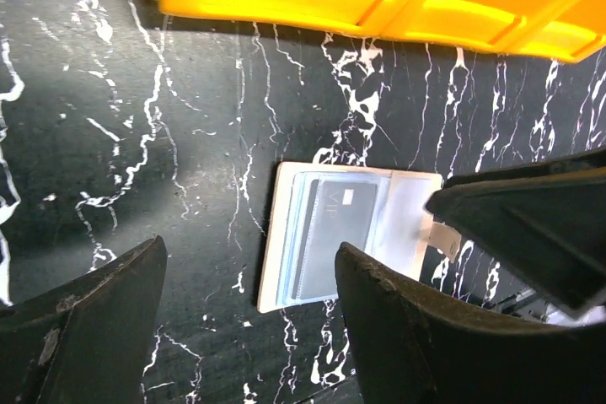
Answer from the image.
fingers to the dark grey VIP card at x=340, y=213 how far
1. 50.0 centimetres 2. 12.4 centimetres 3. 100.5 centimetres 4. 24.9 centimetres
2
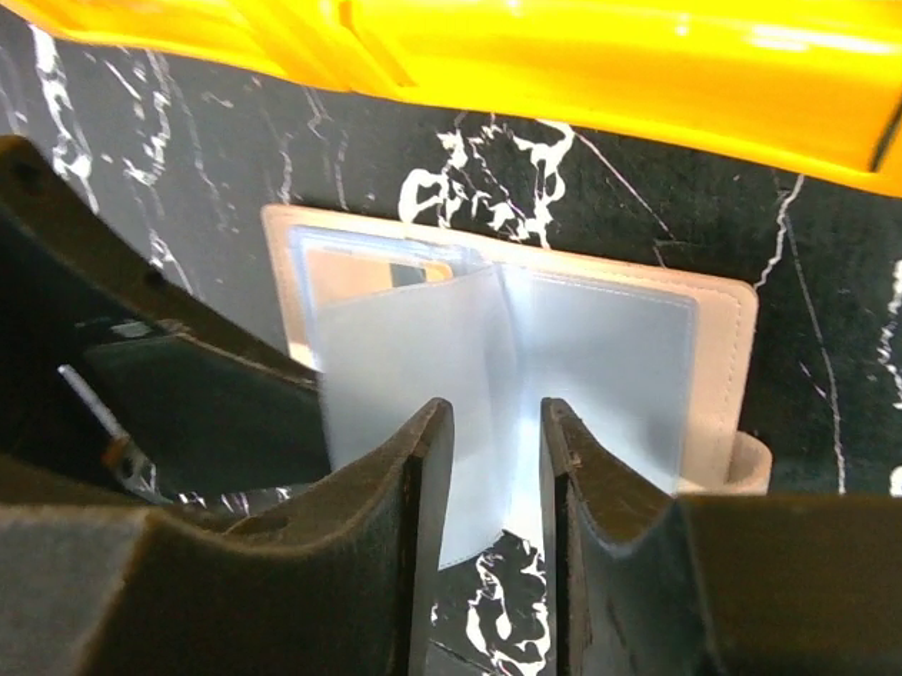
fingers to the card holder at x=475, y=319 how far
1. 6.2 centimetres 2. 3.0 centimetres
2
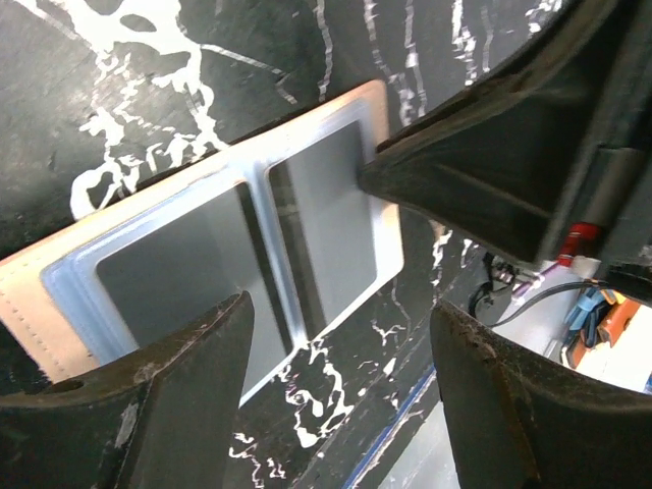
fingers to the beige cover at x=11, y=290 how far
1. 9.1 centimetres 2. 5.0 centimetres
1
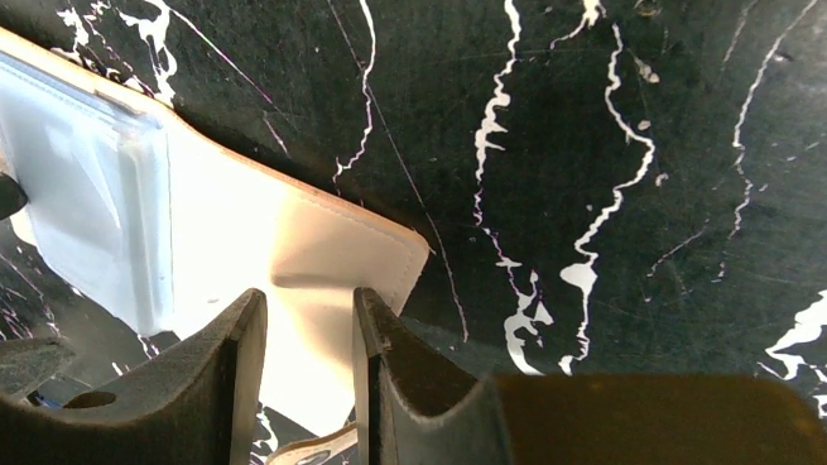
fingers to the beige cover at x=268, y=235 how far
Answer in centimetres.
2.1 centimetres
